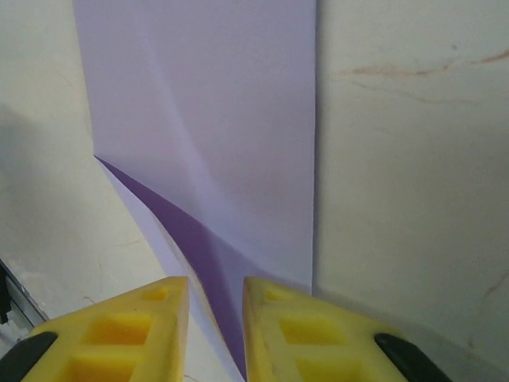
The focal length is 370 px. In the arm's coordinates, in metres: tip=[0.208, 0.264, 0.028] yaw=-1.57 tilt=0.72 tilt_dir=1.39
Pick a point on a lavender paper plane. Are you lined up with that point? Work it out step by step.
Lavender paper plane: at (197, 31)
Spot straight below the gripper: (256, 261)
Gap right in the picture ≈ -0.021 m
Gap up in the picture ≈ 0.064 m
Picture right, in the arm's axes = (cos(yaw), sin(yaw)) = (cos(-1.57), sin(-1.57)) = (0.001, -1.000)
Picture up, in the arm's axes = (-sin(yaw), cos(yaw)) = (1.000, 0.001)
Move = gap right · picture right + gap up · picture up = -0.021 · (0.001, -1.000) + 0.064 · (1.000, 0.001) = (0.064, 0.021) m
Target = tip + move = (0.208, 0.264) + (0.064, 0.021) = (0.272, 0.285) m
Distance to move = √(0.064² + 0.021²) = 0.067 m
Lined up (within 0.02 m)? 0.067 ≥ 0.02, so no
